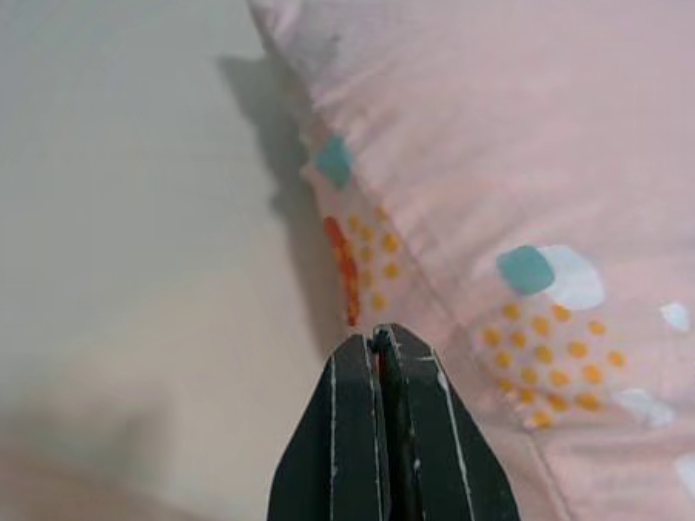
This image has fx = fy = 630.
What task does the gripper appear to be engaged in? Possibly approaching or handling a pillow
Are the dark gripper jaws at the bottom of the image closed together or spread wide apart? Closed together
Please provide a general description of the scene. A soft, pale pink fabric item with teal, white and orange-yellow patterns lies against a plain, light-coloured surface. The dark, scuffed jaws of a gripper extend into view from the bottom edge. The image is somewhat blurry and softly lit.
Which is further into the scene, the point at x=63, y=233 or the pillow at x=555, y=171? point at x=63, y=233
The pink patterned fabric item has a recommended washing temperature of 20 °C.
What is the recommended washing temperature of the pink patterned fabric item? 20 °C
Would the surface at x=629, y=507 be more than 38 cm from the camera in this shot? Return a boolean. False
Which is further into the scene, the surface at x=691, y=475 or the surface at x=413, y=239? surface at x=413, y=239
